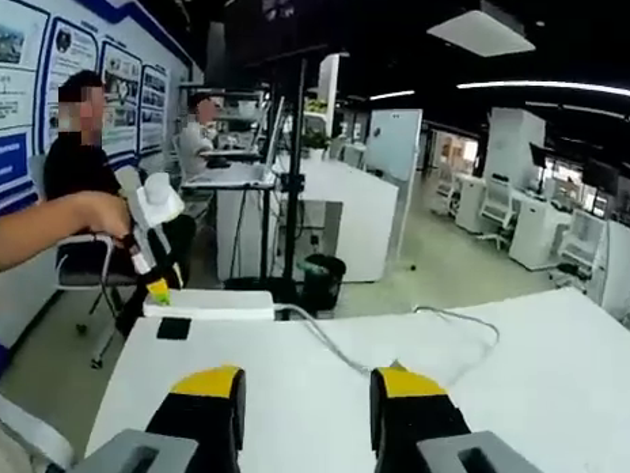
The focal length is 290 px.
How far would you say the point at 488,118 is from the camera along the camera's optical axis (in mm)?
4920

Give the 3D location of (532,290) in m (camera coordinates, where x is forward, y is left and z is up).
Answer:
(2.224, -2.193, -0.525)

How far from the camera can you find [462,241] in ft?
11.088

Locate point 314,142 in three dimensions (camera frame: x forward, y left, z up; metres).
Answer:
(2.870, 0.004, 0.984)

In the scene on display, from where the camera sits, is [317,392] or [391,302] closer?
[317,392]

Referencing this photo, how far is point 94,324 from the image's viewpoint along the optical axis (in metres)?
1.233

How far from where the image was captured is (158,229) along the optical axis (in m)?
0.440

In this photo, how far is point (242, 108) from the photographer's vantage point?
4243 millimetres

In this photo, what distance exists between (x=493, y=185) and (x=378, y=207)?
90.92 inches

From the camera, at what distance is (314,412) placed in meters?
0.291

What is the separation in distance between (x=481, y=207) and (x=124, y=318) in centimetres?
399.8

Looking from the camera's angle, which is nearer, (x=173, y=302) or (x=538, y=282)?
(x=173, y=302)

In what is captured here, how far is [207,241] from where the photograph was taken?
8.329ft

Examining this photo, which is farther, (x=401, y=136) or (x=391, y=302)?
(x=401, y=136)

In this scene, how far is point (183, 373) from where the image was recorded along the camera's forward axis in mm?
315

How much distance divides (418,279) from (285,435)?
2.211 m

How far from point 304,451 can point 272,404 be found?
75mm

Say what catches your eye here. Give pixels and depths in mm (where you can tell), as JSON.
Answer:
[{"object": "power strip", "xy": [207, 306], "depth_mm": 436}, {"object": "table", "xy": [526, 413]}]
